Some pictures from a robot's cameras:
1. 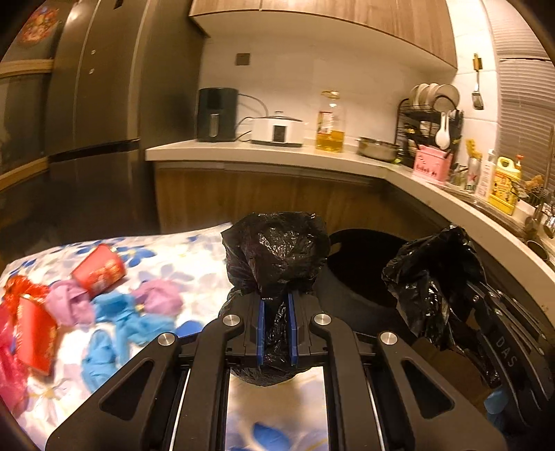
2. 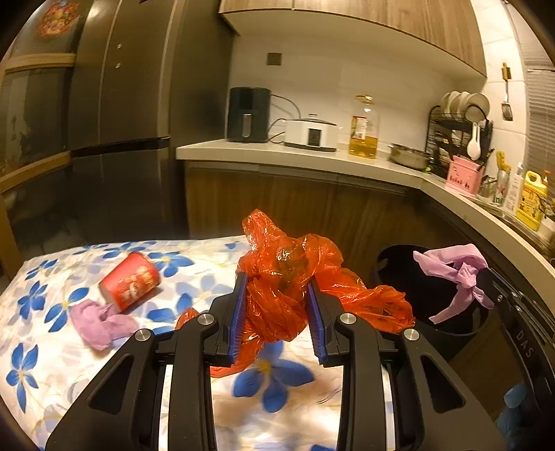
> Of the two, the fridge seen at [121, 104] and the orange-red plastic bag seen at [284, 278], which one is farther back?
The fridge.
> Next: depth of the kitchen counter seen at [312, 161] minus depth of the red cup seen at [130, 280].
49.1 cm.
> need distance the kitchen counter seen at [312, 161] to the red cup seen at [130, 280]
66.4 cm.
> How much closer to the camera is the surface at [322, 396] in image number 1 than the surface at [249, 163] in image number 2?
59.9 cm.
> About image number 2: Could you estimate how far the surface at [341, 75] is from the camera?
101.1 cm.
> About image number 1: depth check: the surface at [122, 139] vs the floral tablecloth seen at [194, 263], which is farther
The surface at [122, 139].
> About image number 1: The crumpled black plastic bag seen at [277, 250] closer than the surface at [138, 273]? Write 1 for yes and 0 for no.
1
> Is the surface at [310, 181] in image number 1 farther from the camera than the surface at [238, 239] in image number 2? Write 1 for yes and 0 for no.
1
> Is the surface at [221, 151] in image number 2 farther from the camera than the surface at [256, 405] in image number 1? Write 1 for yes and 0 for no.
1
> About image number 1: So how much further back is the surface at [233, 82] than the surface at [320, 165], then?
32.2 cm.
